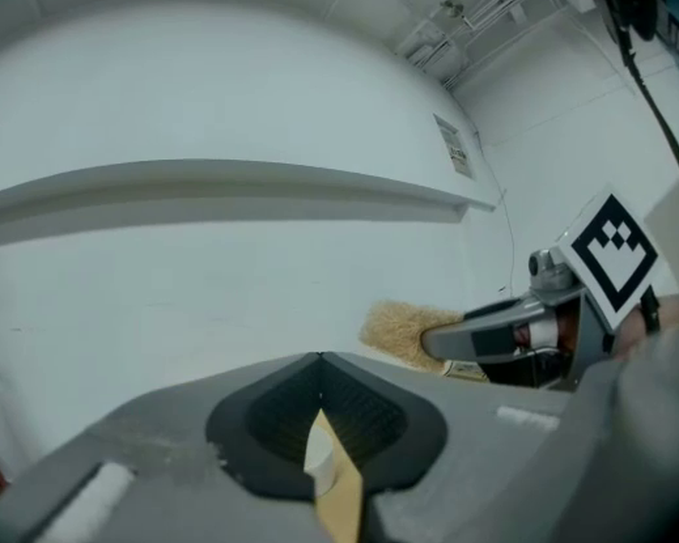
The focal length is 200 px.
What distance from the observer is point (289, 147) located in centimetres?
58.8

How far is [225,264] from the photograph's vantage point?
608mm

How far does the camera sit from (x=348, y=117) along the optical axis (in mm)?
748

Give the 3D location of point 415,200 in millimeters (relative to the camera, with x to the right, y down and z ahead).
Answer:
(480, -429, 1161)

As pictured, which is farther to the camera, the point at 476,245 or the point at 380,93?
the point at 476,245

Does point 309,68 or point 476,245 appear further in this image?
point 476,245

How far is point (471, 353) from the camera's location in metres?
0.14

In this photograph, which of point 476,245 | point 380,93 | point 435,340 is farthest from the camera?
point 476,245

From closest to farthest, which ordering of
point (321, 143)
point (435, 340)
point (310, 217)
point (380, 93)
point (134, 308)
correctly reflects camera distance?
point (435, 340) < point (134, 308) < point (321, 143) < point (310, 217) < point (380, 93)

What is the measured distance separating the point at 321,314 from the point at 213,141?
2.391 ft

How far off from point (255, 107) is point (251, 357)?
0.91 m

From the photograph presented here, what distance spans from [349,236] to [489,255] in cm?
142.4

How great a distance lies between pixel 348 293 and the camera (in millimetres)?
860

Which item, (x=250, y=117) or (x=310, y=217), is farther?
(x=310, y=217)

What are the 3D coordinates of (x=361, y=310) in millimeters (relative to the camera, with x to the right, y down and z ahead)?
(100, 176, 891)

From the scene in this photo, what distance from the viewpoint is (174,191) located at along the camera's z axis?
51.0 cm

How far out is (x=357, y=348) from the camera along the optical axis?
86.8 cm

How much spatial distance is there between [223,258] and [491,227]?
2.09 meters

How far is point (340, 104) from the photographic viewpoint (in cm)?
73.4

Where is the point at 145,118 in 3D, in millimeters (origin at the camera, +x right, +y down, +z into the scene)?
(-595, -471, 331)

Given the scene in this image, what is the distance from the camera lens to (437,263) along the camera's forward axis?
122.8 centimetres

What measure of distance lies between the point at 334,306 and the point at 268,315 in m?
0.27

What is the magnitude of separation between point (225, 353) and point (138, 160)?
677 mm
